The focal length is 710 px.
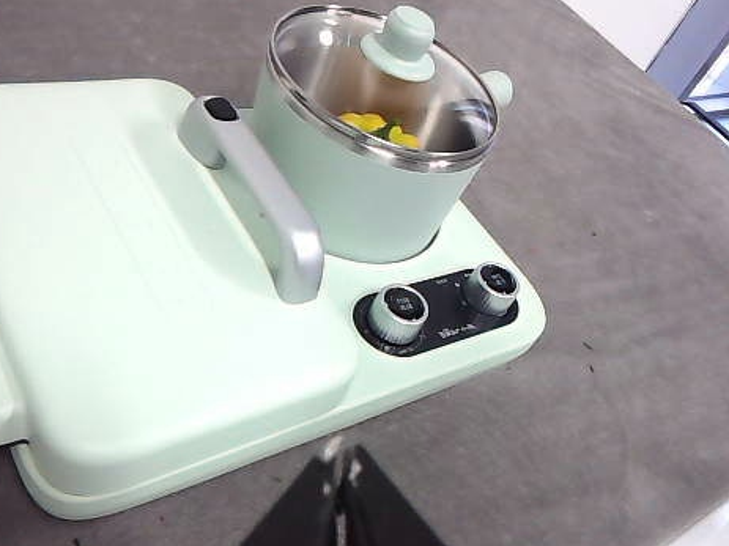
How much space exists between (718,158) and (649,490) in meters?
0.570

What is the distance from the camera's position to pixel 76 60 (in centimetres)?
59.9

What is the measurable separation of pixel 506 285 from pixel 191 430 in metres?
0.249

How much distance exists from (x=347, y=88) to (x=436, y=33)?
0.447 metres

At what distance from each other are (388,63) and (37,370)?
26.3cm

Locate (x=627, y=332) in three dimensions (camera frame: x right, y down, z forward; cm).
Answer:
(22.4, 5.1, 61.7)

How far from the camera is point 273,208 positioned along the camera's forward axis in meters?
0.371

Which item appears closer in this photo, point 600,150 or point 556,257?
point 556,257

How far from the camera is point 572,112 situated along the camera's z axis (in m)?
0.868

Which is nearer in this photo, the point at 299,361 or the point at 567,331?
the point at 299,361

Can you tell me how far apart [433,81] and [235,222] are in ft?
0.537

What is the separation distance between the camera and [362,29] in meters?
0.494

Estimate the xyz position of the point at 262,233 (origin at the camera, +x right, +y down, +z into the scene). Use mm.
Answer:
(-56, -22, 392)

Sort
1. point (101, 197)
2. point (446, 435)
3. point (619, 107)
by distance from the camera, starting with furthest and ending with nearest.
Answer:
point (619, 107), point (446, 435), point (101, 197)

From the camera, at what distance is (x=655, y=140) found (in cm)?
89.7

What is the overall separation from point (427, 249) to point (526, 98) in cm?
42.1

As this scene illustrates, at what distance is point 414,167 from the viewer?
0.417 m

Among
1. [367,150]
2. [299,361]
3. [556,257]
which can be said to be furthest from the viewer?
[556,257]

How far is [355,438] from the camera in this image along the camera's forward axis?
0.444 m

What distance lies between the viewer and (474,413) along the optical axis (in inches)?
19.51

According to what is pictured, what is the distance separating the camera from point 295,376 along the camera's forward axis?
0.348 meters

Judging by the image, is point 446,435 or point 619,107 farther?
point 619,107

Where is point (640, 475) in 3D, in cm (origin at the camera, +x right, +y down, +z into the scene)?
(19.5, 14.4, 51.1)
